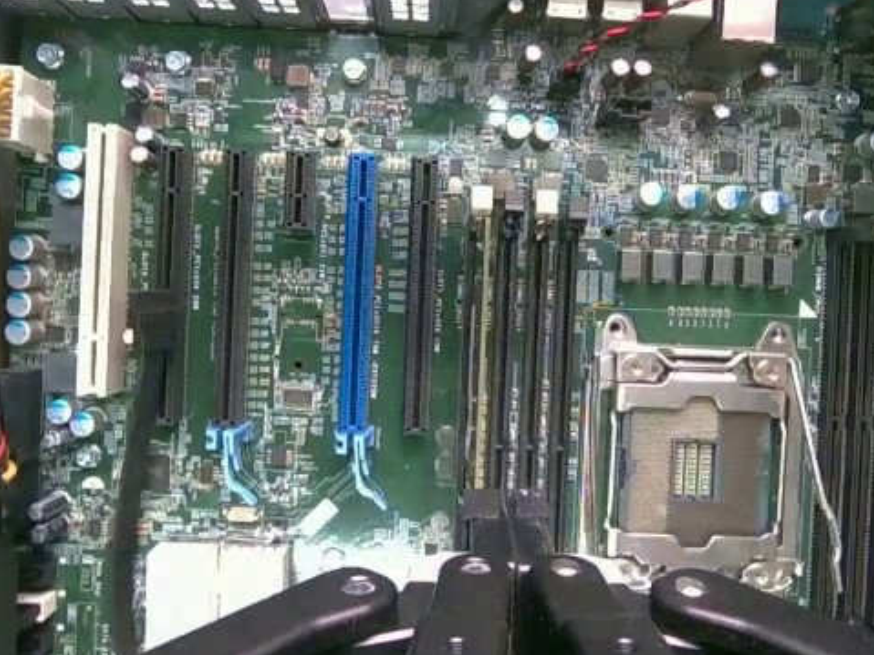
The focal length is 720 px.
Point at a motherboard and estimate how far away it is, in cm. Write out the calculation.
Position in the image: (451, 270)
Endpoints: (14, 354), (856, 334)
Span in the image = √((856 − 14)² + (354 − 334)²) = 842 px
Real span ≈ 28.6 cm
Depth = focal length × real span / span in the image = 720 × 28.6 / 842 = 24.5 cm
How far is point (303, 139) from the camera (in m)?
0.242
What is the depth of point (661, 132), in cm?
24.7
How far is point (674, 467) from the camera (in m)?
0.244
